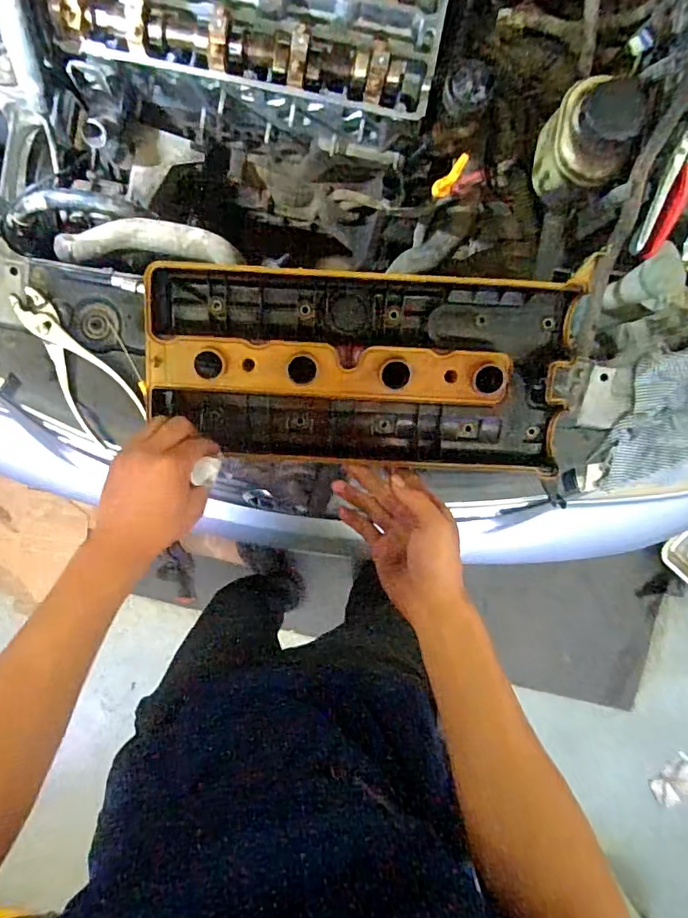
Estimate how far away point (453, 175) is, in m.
0.599
